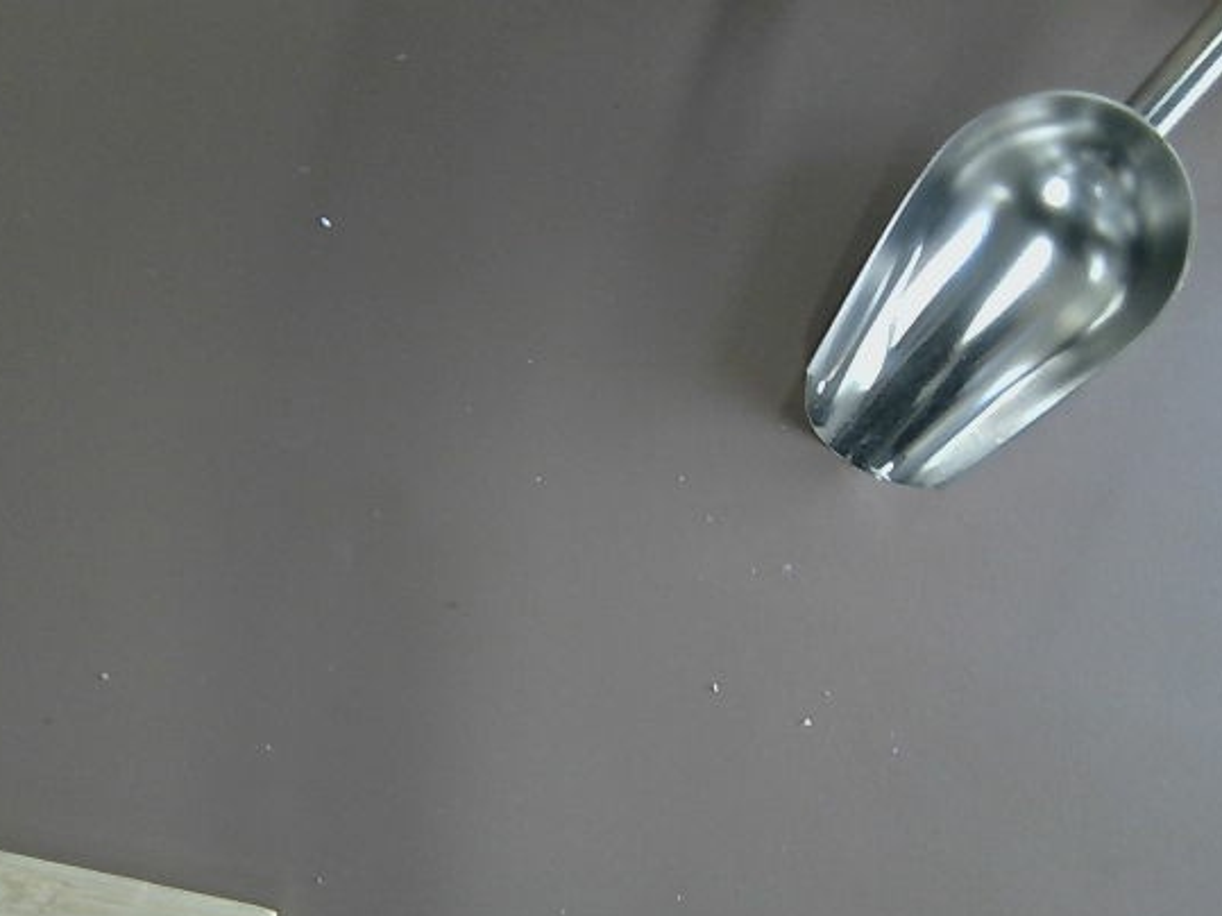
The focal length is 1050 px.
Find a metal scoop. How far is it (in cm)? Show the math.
Position in the image: (1034, 248)
Opposite edges: (948, 142), (1164, 304)
Apparent size = √((1164 − 948)² + (304 − 142)²) = 270 px
Real size ≈ 9.3 cm
Depth = focal length × real size ÷ apparent size = 1050 × 9.3 ÷ 270 = 36.2 cm
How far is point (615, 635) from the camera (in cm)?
40.2
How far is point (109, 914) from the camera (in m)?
0.396
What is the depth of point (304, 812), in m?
0.402
